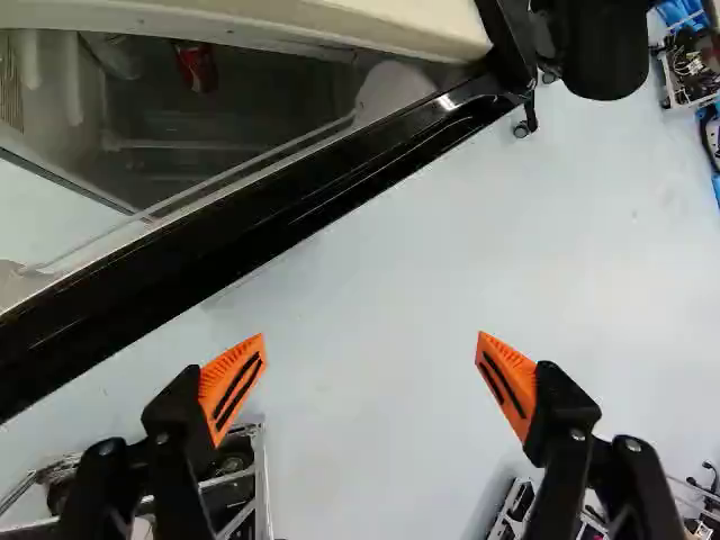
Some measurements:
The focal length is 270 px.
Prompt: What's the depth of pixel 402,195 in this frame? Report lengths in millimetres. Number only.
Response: 1074

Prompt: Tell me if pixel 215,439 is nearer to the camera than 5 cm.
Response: no

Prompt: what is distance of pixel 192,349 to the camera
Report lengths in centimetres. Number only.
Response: 79.5

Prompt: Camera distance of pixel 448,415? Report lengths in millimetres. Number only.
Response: 1176

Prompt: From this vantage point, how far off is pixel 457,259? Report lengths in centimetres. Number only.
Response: 117.7

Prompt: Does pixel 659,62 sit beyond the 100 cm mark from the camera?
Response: yes

